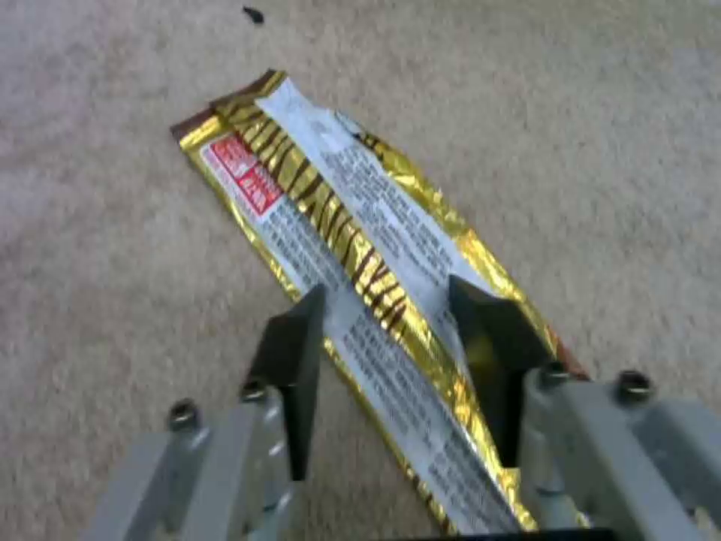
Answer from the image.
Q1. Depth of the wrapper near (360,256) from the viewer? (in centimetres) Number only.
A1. 13.3

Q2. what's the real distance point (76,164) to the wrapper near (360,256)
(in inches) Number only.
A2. 4.4

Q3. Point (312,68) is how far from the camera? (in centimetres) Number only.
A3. 16.9

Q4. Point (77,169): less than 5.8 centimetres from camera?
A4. No.

